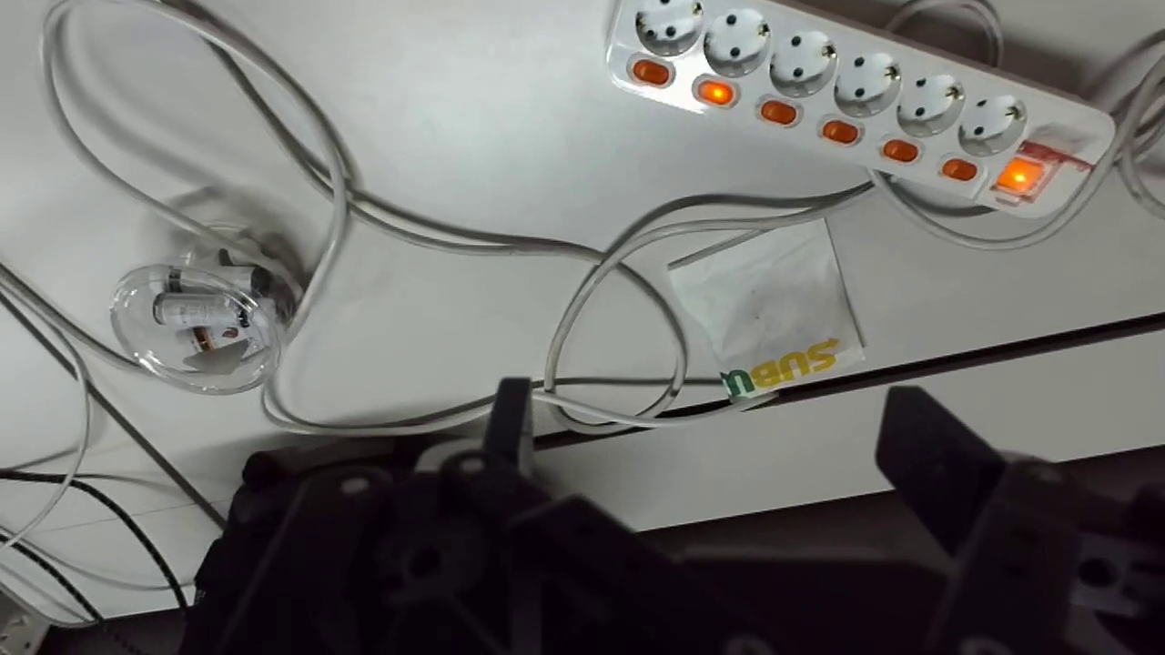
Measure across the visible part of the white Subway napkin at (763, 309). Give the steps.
Real size ≈ 12.1 cm
Endpoints: (701, 331), (843, 283)
Size in the image = √((843 − 701)² + (331 − 283)²) = 150 px
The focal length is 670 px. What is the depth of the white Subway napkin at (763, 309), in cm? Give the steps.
Depth = focal length × real size / size in the image = 670 × 12.1 / 150 = 54.0 cm
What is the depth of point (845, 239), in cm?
52.0
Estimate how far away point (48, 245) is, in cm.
53.0
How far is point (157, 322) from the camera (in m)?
0.504
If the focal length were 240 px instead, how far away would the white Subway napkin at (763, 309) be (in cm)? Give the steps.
Depth = focal length × real size / size in the image = 240 × 12.1 / 150 = 19.4 cm
